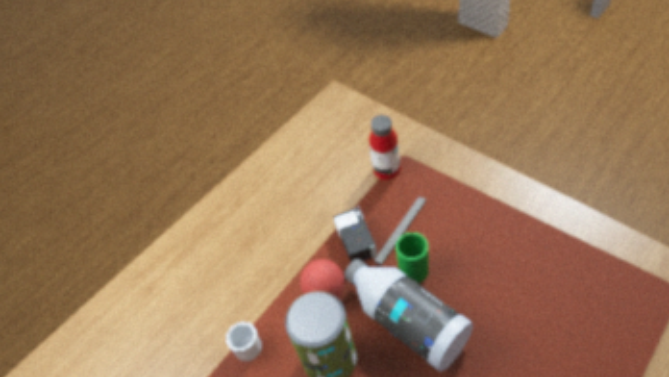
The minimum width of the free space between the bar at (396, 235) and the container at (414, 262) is 2.2 cm.
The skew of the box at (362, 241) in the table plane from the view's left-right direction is 72 deg.
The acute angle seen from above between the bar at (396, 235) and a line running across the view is 55 deg.
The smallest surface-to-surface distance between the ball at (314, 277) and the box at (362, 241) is 2.3 cm.
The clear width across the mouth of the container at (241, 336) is 3.3 cm.
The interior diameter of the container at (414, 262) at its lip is 3.6 cm.
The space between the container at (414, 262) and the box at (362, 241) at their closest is 3.5 cm.
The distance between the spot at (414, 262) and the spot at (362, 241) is 9.1 cm.
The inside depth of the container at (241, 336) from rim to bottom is 3.2 cm.
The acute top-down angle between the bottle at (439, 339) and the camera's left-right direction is 44 deg.
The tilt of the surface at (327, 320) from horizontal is 1 deg.
